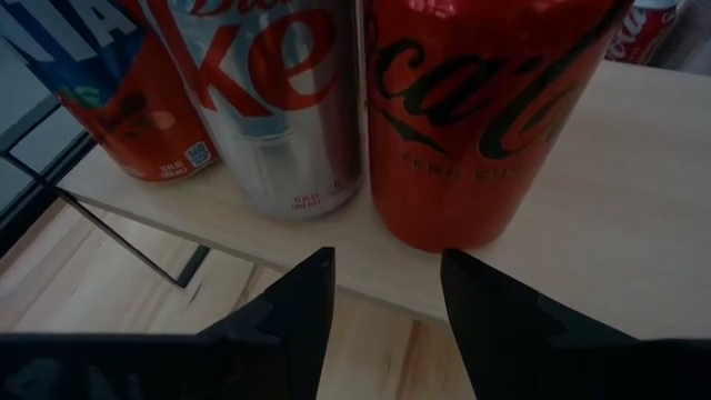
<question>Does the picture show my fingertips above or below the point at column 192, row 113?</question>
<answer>below</answer>
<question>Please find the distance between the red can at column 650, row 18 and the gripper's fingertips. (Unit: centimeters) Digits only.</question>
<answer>35.7</answer>
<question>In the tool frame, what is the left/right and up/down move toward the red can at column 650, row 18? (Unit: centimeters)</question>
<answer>right: 23.9, up: 10.0</answer>
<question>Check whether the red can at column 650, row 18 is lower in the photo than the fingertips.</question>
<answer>no</answer>
